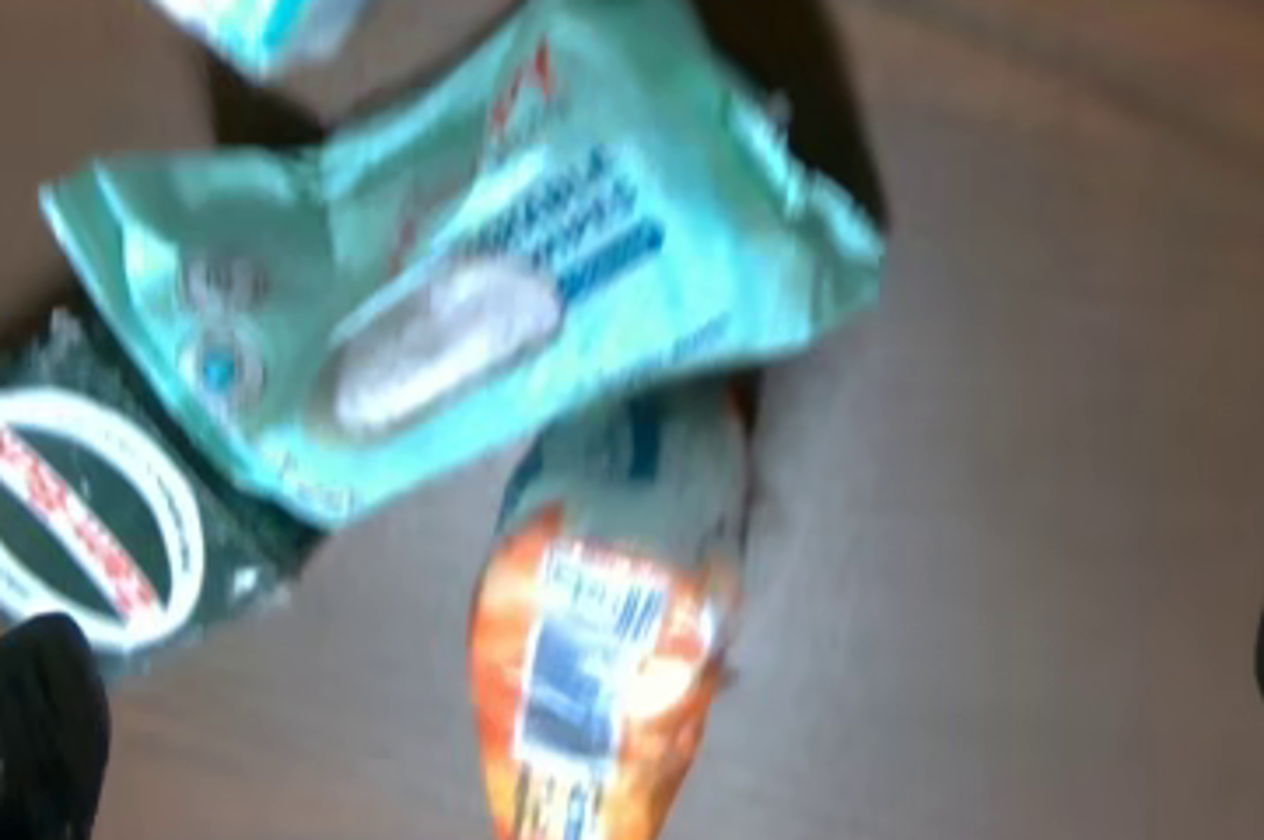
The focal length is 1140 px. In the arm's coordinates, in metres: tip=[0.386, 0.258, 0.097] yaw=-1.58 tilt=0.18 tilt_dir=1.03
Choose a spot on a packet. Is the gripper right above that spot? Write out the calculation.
Packet: pixel (558, 239)
Spot straight below the gripper: (726, 336)
Gap right in the image ≈ -0.023 m
Gap up in the image ≈ 0.016 m
Image right, in the arm's axes = (cos(yaw), sin(yaw)) = (cos(-1.58), sin(-1.58)) = (-0.009, -1.000)
Image up, in the arm's axes = (-sin(yaw), cos(yaw)) = (1.000, -0.009)
Move = gap right × image right + gap up × image up = -0.023 × (-0.009, -1.000) + 0.016 × (1.000, -0.009) = (0.016, 0.023) m
New position = tip + move = (0.386, 0.258) + (0.016, 0.023) = (0.402, 0.281) m
Distance to move = √(0.016² + 0.023²) = 0.028 m
Lined up (within 0.02 m)? 0.028 ≥ 0.02, so no
